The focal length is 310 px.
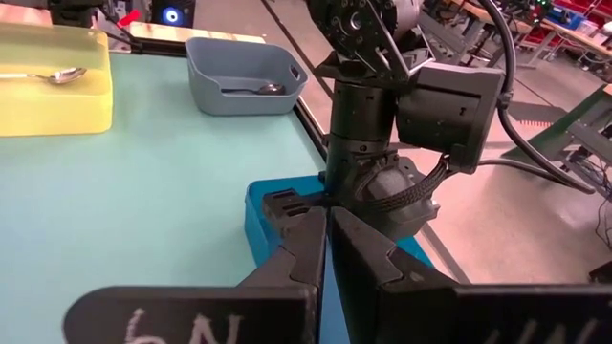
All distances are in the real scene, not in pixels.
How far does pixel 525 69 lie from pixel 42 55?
6108mm

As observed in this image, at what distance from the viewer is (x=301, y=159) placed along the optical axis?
0.525m

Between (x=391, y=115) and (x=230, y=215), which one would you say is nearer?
(x=391, y=115)

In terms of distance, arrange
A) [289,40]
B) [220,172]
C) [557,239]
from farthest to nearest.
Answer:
[289,40]
[557,239]
[220,172]

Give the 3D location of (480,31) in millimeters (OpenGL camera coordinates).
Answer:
(1615, 1266, -2823)

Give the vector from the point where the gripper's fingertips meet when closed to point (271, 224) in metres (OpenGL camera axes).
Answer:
(-0.041, -0.031, -0.173)

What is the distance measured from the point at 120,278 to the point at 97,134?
0.227m

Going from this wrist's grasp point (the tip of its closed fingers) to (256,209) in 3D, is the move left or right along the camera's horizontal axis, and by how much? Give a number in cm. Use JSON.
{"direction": "left", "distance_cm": 6.4}

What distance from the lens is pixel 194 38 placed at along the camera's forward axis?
540 millimetres

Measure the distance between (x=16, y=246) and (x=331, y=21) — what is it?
36.3 cm

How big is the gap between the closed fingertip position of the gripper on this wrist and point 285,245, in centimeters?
3.7

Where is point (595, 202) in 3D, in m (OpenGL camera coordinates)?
(2.384, -0.271, -2.523)

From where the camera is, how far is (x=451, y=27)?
3186mm

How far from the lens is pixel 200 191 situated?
41.5 centimetres

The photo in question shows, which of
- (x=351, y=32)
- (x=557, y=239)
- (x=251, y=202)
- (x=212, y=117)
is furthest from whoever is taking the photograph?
(x=557, y=239)

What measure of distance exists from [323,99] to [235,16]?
56.88 inches

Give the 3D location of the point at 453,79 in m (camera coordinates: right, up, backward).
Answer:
(0.109, 0.065, -0.226)

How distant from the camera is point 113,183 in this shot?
38.4 centimetres

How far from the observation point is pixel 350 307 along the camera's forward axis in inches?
3.22

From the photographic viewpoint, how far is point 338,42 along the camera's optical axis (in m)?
0.241

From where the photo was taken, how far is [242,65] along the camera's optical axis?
61.4 centimetres

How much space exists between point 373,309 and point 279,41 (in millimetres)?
3155

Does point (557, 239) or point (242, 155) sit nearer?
point (242, 155)

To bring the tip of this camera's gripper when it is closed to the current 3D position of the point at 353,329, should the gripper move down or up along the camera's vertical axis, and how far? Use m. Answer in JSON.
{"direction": "down", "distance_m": 0.023}

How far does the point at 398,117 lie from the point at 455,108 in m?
0.043

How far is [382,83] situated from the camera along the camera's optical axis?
0.243 metres

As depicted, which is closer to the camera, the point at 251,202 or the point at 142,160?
the point at 251,202
